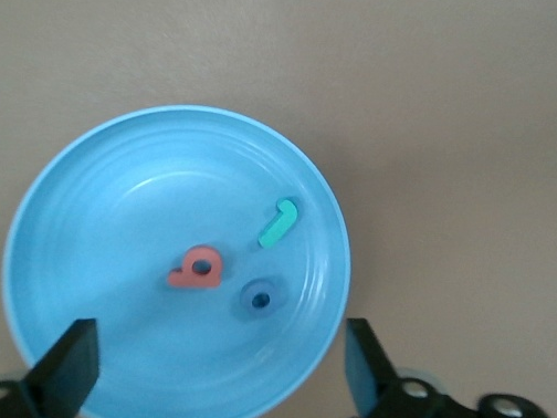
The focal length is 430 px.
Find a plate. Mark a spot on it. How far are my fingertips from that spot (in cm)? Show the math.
Where the fingertips would meet: at (222, 328), depth ≈ 16.4 cm
Plate: at (114, 216), depth ≈ 25.7 cm
Forward = object depth − fingertip depth = 25.7 − 16.4 = 9.3 cm
Right of the fingertips ≈ -7.1 cm
Down from the fingertips ≈ -3.2 cm
Distance = √(forward² + right² + down²) = √(9.3² + (-7.1)² + (-3.2)²) = 12.1 cm
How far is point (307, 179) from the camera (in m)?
0.262
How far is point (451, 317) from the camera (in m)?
0.302
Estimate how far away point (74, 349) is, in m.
0.130
